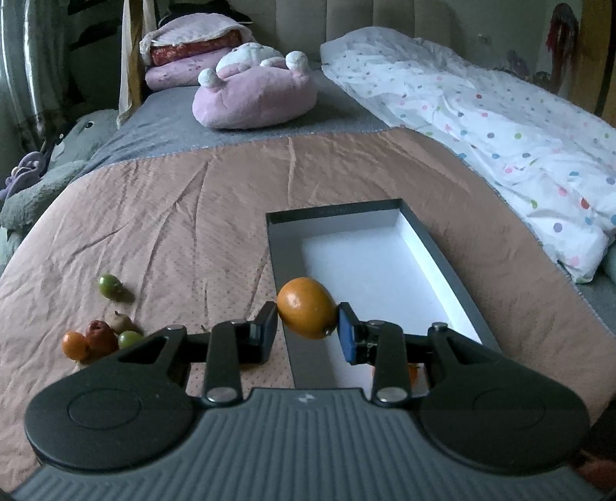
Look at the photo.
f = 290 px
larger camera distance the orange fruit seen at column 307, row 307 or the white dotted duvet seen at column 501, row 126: the white dotted duvet
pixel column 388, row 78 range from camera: 857 millimetres
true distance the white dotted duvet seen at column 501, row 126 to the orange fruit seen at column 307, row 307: 647 millimetres
